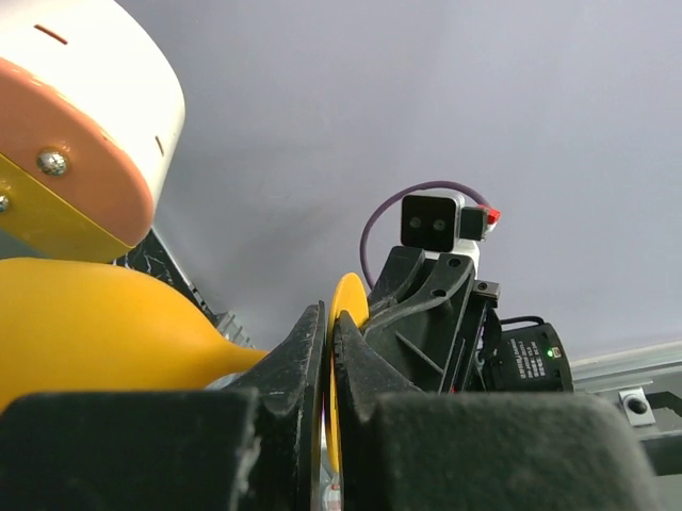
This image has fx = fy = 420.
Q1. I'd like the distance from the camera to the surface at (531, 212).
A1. The surface at (531, 212) is at a depth of 23.4 inches.

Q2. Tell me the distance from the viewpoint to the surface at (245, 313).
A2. The surface at (245, 313) has a depth from the camera of 31.9 inches.

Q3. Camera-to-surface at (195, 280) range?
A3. Judging by eye, the surface at (195, 280) is 30.4 inches from the camera.

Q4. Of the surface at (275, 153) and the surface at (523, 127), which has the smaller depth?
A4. For the surface at (275, 153) versus the surface at (523, 127), closer to the camera is the surface at (523, 127).

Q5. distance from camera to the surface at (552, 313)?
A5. Measured from the camera, the surface at (552, 313) is 26.5 inches away.

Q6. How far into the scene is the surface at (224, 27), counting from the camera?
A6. From the viewpoint of this photo, the surface at (224, 27) is 22.4 inches away.

